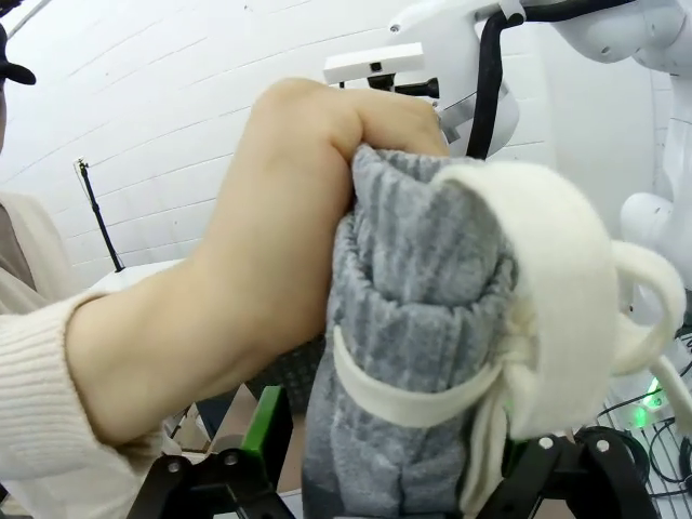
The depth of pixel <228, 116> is 5.3 feet.
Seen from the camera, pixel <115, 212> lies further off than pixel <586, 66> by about 2.3 feet.
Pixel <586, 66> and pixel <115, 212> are 8.0 feet apart.
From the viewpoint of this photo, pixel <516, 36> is 4.1 feet away.
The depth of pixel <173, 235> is 6.3 feet.
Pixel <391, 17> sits 4.4 feet from the camera.
